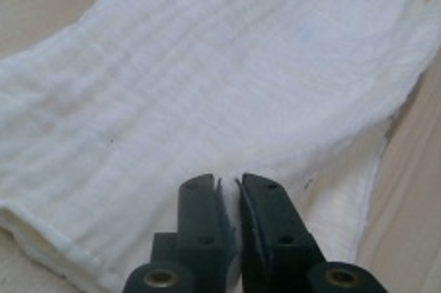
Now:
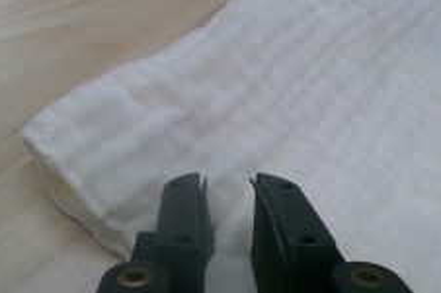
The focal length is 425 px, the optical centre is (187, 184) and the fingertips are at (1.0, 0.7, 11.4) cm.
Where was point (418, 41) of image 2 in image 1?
[277, 26]
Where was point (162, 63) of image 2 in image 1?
[24, 57]
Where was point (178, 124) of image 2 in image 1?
[40, 105]
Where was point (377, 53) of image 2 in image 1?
[235, 37]
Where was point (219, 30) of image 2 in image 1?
[79, 25]
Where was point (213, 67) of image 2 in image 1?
[73, 57]
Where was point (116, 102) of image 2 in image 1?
out of view
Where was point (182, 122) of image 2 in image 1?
[43, 104]
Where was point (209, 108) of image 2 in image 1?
[70, 90]
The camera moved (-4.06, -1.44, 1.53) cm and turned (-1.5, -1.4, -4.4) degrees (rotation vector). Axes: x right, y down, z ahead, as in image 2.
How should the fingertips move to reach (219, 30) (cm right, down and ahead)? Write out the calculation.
Same point in image 1: (79, 25)
Lens distortion: small
Corrected for the turn = (79, 25) rotated by (1.5, 1.4, 4.4) degrees = (102, 6)
Disparity in x = 102 − 219 = -117 px
Pixels from centre = 102 − 187 = -85 px
Depth = (focal length × move right − pixels from centre × move ahead) ÷ disparity = (425 × (-4.06) − (-85) × 1.53) ÷ (-117) = (-1725.5 − (-130.05)) ÷ (-117) = -1595.45 ÷ (-117) = 13.6 cm
Right of the camera = (x − centre x) × depth ÷ focal length = (219 − 187) × 13.6 ÷ 425 = 1.0 cm
Down from the camera = (y − centre y) × depth ÷ focal length = (30 − 184) × 13.6 ÷ 425 = -4.9 cm
From the fingertips = (right, down, depth) − fingertips = (1.0, -4.9, 13.6) − (1.0, 0.7, 11.4) = (0.0, -5.6, 2.2) cm
Would the fingertips close on that exact spot? no
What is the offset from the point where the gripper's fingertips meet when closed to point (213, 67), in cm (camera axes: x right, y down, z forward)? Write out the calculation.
Same point in image 1: (73, 57)
Lens distortion: small
Corrected for the turn = (73, 57) rotated by (1.5, 1.4, 4.4) degrees = (94, 38)
Disparity in x = 94 − 213 = -119 px
Pixels from centre = 94 − 187 = -93 px
Depth = (focal length × move right − pixels from centre × move ahead) ÷ disparity = (425 × (-4.06) − (-93) × 1.53) ÷ (-119) = (-1725.5 − (-142.29)) ÷ (-119) = -1583.21 ÷ (-119) = 13.3 cm
Right of the camera = (x − centre x) × depth ÷ focal length = (213 − 187) × 13.3 ÷ 425 = 0.8 cm
Down from the camera = (y − centre y) × depth ÷ focal length = (67 − 184) × 13.3 ÷ 425 = -3.7 cm
From the fingertips = (right, down, depth) − fingertips = (0.8, -3.7, 13.3) − (1.0, 0.7, 11.4) = (-0.2, -4.4, 1.9) cm
Would the fingertips close on that exact spot? no
